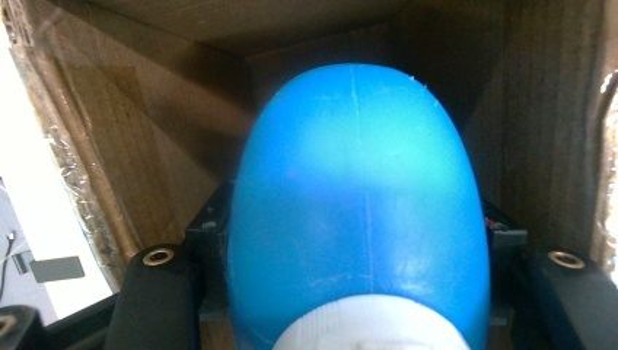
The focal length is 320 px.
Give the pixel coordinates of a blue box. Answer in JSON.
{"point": null}
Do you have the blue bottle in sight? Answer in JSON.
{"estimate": true}
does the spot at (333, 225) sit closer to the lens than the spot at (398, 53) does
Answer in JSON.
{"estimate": true}
